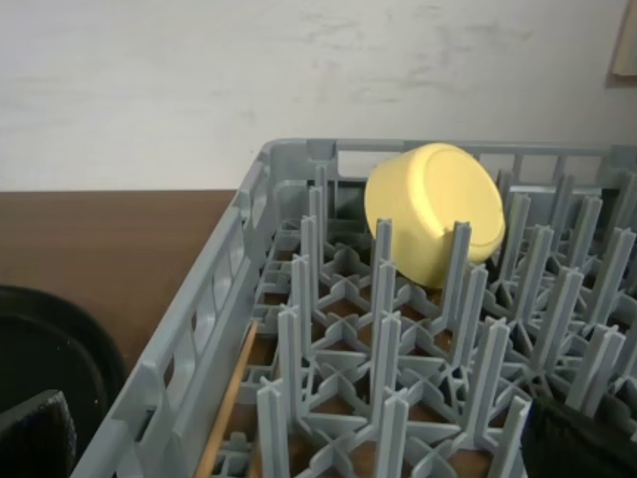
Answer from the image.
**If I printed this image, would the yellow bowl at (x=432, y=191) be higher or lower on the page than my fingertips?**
higher

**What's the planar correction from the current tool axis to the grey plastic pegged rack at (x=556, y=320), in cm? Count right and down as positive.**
16.2, 9.6

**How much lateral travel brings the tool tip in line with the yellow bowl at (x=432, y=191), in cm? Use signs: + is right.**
10.1

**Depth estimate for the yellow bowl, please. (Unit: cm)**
35.8

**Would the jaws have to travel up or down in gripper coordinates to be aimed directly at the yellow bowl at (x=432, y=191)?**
down

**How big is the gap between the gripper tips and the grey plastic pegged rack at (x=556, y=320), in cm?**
26.0

